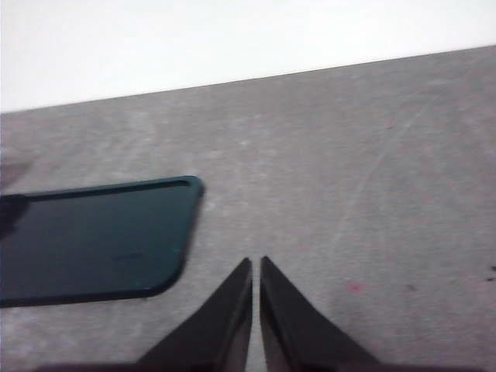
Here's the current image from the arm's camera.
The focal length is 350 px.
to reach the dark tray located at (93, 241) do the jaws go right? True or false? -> false
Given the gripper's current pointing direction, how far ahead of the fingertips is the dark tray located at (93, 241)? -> 187 millimeters
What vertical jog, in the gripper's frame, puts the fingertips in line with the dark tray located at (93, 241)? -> down by 98 millimeters
